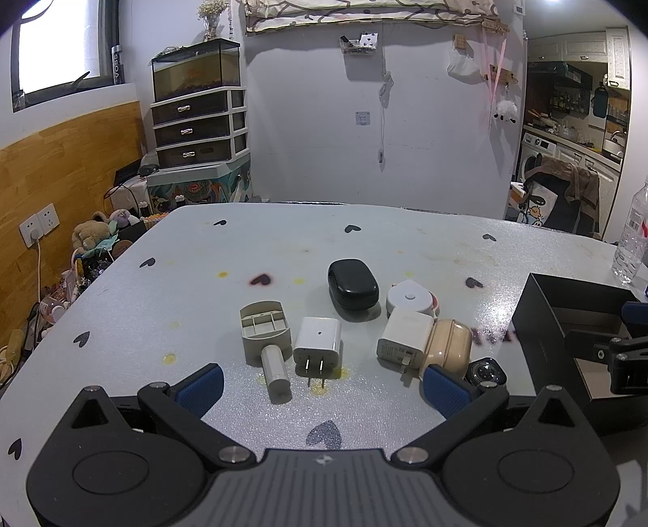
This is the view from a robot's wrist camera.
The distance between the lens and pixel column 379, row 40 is 80.4 cm.
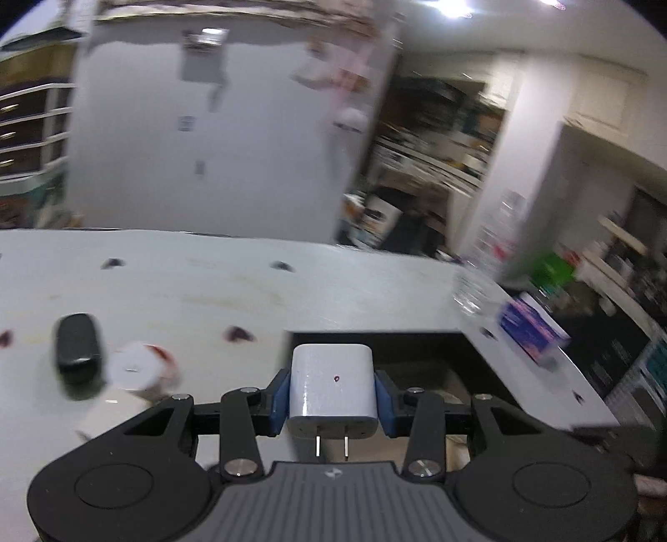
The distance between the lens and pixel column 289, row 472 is 5.9 cm.
